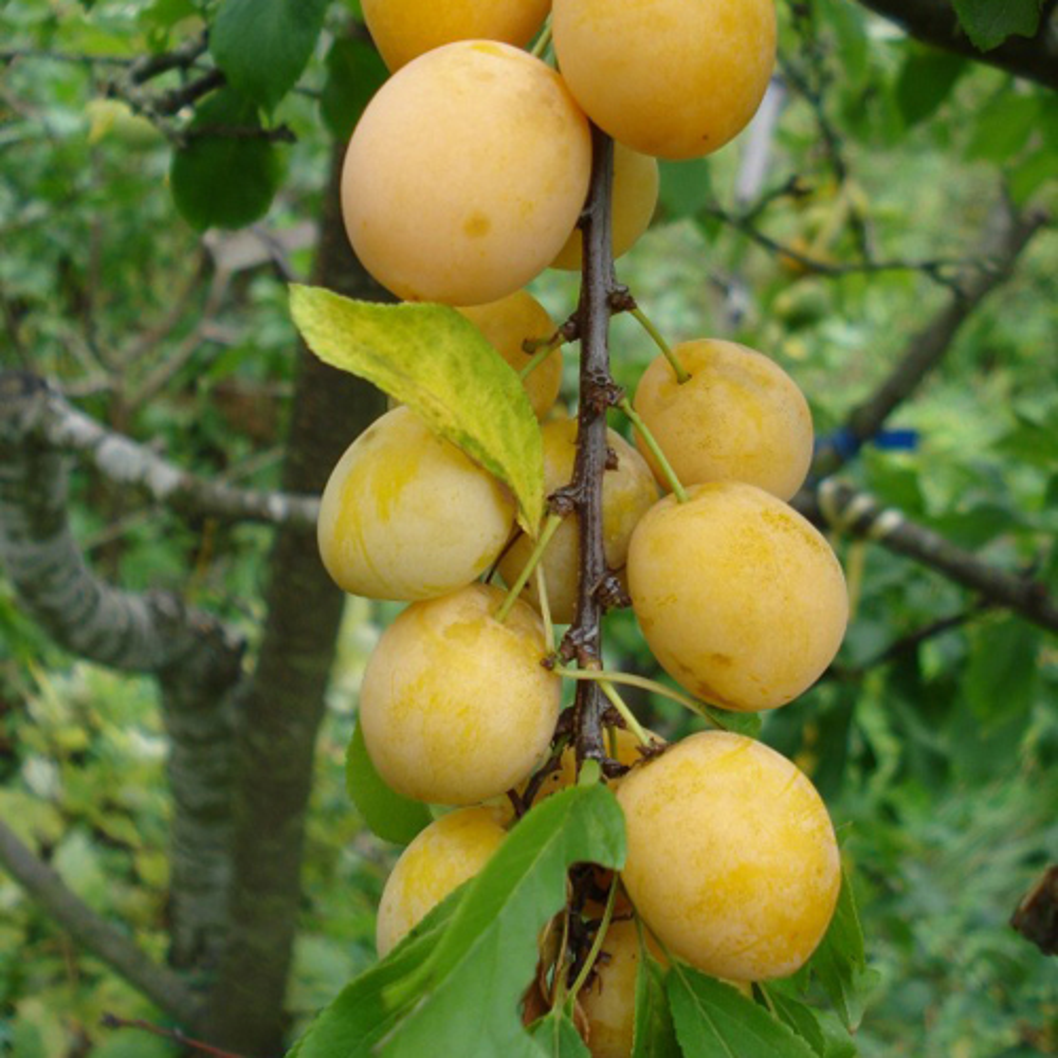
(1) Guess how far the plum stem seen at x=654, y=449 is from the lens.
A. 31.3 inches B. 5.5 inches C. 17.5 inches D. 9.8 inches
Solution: D.
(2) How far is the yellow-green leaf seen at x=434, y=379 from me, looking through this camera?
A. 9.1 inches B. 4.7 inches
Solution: A.
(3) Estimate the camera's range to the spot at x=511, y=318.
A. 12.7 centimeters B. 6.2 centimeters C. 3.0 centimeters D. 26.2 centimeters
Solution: D.
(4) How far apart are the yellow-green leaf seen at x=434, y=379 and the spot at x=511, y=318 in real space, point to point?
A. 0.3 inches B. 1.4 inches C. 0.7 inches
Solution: B.
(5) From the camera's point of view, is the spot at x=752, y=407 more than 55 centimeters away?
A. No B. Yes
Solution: A.
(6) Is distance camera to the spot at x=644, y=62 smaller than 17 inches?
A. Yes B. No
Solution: A.
